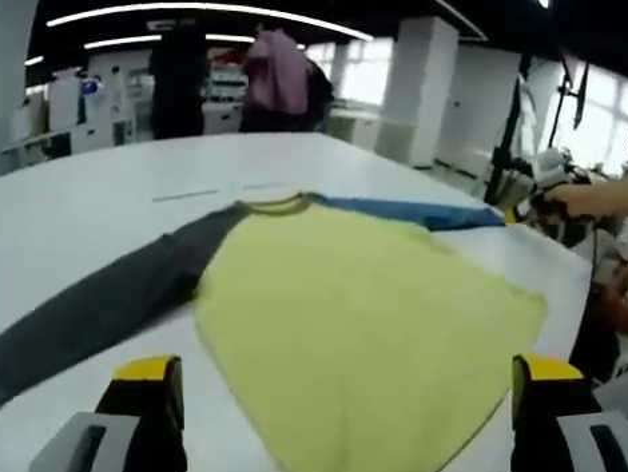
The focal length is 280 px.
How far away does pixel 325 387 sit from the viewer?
0.629 ft

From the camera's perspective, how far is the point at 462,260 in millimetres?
380

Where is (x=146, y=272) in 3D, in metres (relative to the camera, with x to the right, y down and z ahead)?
(-0.190, 0.039, 0.279)

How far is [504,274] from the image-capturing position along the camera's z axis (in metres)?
0.357

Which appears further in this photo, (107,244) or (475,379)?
(107,244)

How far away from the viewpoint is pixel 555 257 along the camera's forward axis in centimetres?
42.7

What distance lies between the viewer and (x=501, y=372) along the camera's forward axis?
202 millimetres

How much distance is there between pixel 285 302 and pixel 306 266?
6.6 centimetres

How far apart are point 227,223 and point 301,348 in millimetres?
228

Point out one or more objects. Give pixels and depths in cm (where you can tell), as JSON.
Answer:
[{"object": "blue sleeve", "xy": [414, 214], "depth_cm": 50.2}, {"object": "white table", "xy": [67, 206]}, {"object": "grey sleeve", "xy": [94, 313]}]

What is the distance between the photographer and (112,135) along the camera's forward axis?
171.7 centimetres

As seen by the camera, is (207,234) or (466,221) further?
(466,221)

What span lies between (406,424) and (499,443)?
8.1 centimetres

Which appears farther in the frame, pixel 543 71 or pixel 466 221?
pixel 543 71

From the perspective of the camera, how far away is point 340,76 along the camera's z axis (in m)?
5.445

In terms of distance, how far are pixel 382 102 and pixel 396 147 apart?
1.081 meters

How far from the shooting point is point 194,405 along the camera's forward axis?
0.163 meters

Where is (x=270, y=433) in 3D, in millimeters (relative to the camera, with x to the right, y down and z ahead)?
(-32, 129, 153)
